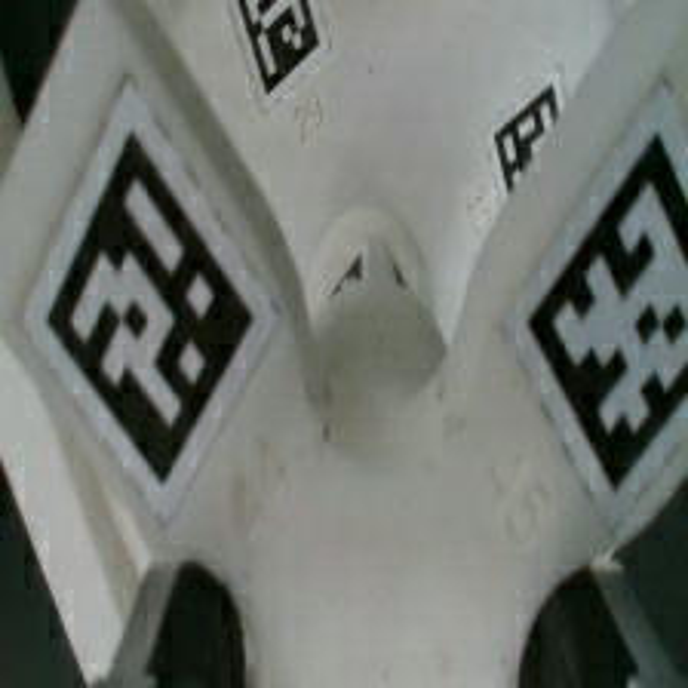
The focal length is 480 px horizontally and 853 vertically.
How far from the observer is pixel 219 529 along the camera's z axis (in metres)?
0.068

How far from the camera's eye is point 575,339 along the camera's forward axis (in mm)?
61

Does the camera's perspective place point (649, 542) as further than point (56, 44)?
Yes

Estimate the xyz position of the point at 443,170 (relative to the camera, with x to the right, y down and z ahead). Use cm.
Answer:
(3.1, -3.1, 15.8)

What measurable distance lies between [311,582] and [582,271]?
1.70 inches

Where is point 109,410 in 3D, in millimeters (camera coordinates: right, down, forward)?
(-31, 5, 63)

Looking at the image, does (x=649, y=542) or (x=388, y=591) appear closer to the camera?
(x=388, y=591)

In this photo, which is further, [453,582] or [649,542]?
[649,542]

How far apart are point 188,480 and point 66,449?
12.2 centimetres

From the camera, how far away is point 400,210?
0.161 m

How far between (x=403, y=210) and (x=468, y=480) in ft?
0.329

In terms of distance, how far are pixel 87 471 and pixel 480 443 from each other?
0.153 m

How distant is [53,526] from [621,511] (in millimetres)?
173

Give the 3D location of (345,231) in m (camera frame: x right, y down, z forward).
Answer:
(-0.001, -0.020, 0.158)

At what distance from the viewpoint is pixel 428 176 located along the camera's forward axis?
159 millimetres

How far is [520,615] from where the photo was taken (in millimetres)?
72

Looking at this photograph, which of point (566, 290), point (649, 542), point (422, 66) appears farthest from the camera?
point (649, 542)

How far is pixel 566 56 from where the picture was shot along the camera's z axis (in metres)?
0.150

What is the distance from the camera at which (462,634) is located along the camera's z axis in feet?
0.239

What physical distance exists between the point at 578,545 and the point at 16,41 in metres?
0.184

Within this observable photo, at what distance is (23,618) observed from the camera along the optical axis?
0.677 feet

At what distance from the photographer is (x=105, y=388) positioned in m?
0.062

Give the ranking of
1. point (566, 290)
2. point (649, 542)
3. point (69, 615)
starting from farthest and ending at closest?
point (649, 542)
point (69, 615)
point (566, 290)
